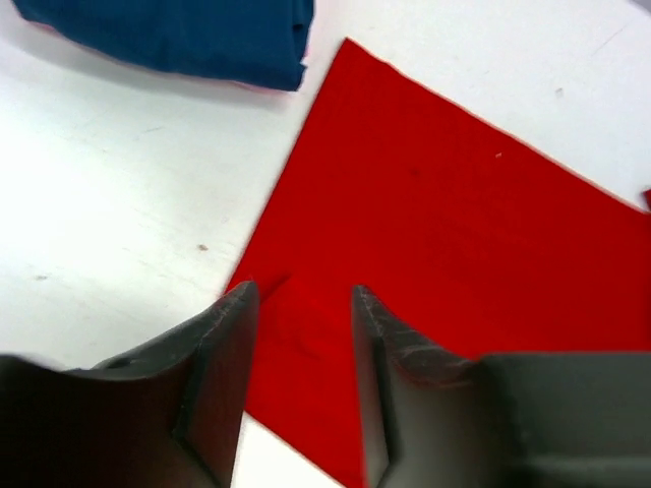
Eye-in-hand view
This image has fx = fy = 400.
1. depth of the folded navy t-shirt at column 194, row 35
0.284 m
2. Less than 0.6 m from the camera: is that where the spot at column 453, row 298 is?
Yes
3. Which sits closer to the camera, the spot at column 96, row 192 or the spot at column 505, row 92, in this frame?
The spot at column 96, row 192
